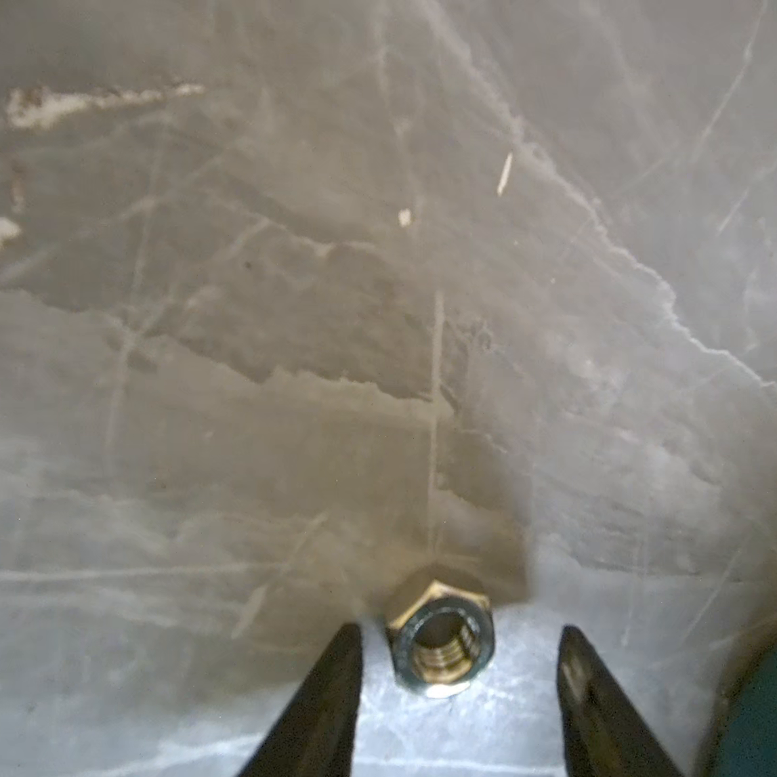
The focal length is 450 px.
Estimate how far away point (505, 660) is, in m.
0.11
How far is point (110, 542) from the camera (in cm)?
8.5
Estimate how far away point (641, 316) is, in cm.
10.6
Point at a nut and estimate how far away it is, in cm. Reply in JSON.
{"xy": [437, 611], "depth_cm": 9.7}
